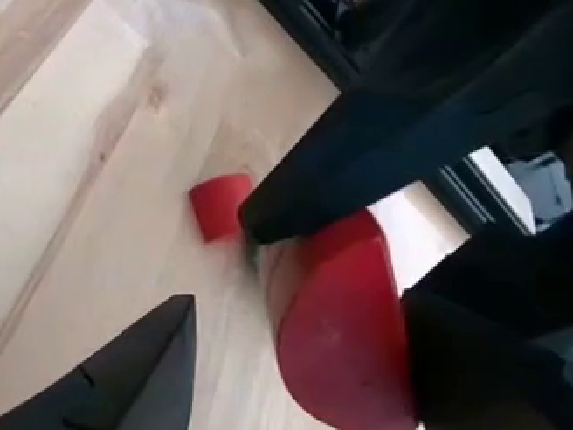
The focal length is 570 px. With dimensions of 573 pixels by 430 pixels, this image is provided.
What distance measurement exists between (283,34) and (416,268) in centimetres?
20.9

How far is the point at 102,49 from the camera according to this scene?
0.900 ft

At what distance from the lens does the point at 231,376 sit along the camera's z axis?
0.876ft

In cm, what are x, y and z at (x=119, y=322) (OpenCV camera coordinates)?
(-6.9, 4.4, 22.9)

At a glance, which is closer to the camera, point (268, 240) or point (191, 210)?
point (268, 240)

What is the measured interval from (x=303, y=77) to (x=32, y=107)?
0.23m

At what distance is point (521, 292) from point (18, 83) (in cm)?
20.6

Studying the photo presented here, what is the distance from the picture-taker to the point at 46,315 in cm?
20.5

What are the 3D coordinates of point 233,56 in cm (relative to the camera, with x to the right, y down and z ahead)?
(-3.5, -10.1, 36.2)

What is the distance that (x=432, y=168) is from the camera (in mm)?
97

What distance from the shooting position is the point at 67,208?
0.747 feet

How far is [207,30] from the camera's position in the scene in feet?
1.15

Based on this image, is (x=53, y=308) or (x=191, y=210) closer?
(x=53, y=308)

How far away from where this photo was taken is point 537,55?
0.302 feet

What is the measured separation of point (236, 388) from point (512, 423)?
215 millimetres

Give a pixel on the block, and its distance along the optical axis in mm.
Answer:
(341, 327), 98 mm

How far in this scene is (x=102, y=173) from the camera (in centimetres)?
24.8

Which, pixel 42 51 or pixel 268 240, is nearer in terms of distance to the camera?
pixel 268 240
